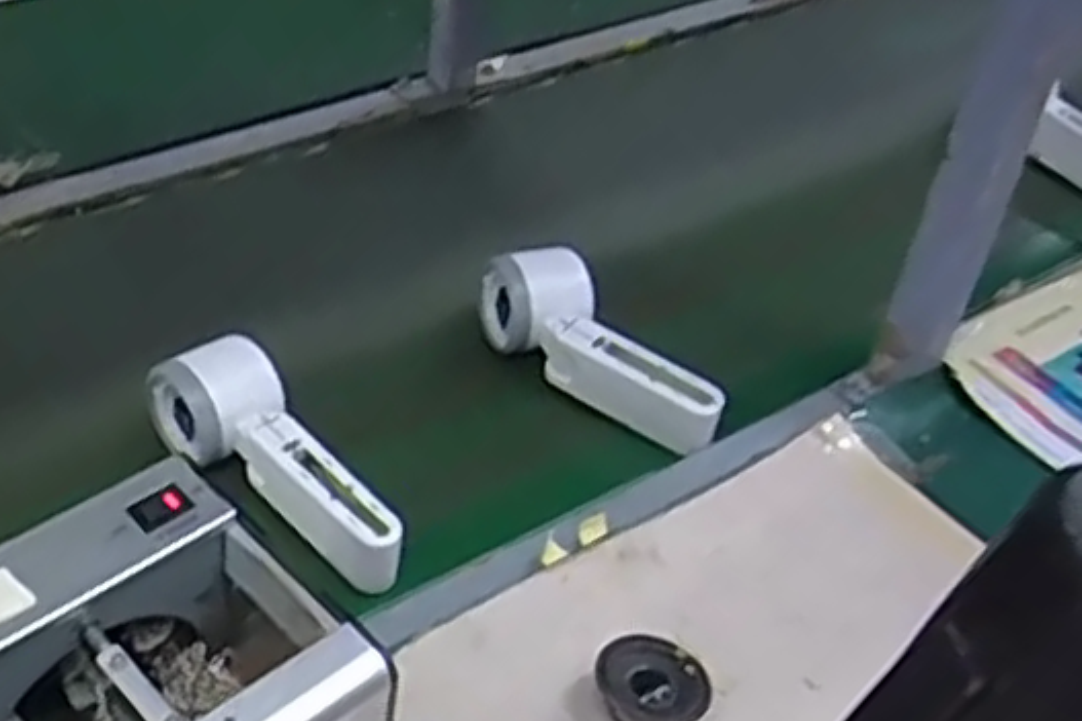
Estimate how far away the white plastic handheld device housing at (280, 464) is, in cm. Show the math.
Opposite edges: (179, 353), (374, 595)
Actual size ~ 15.7 cm
Size in pixels = sqrt((374 - 179)**2 + (595 - 353)**2) = 311 px
Focal length ~ 1240 px
Distance from the camera = focal length * actual size / size in pixels = 1240 * 15.7 / 311 = 62.6 cm
